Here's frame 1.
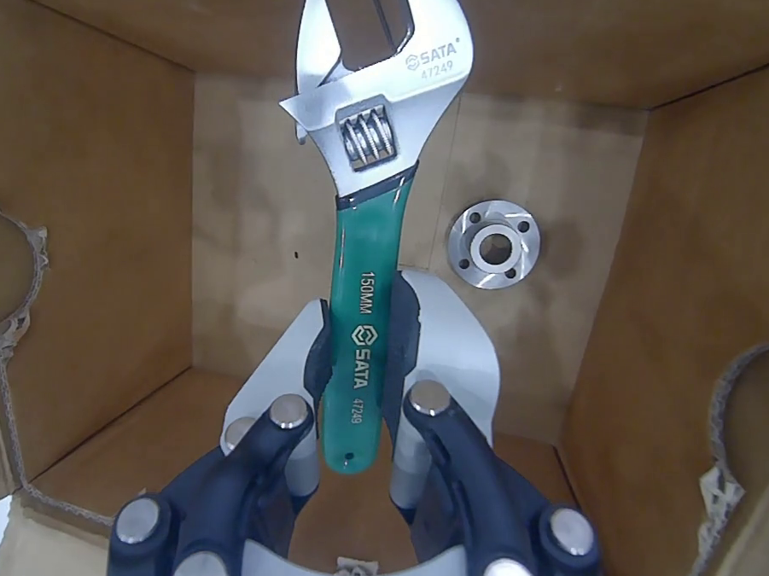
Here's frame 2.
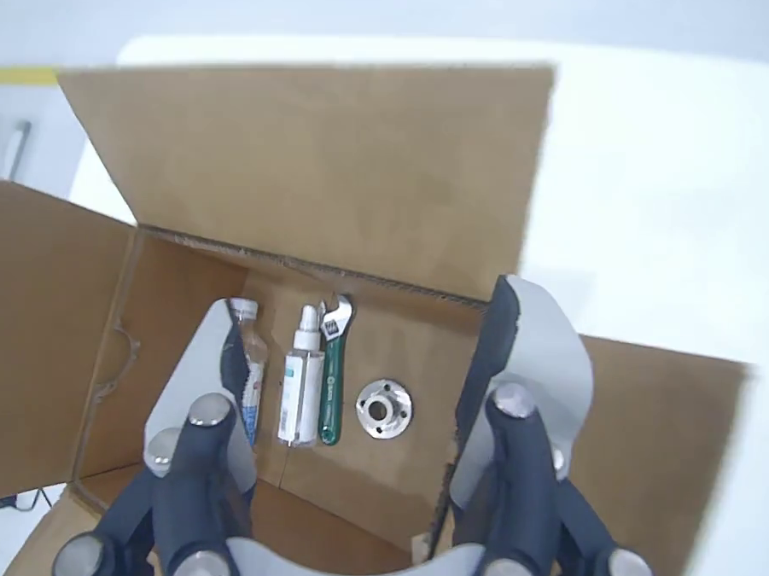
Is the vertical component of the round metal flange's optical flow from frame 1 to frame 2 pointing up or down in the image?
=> Down.
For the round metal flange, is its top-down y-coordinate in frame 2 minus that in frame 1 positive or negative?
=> Positive.
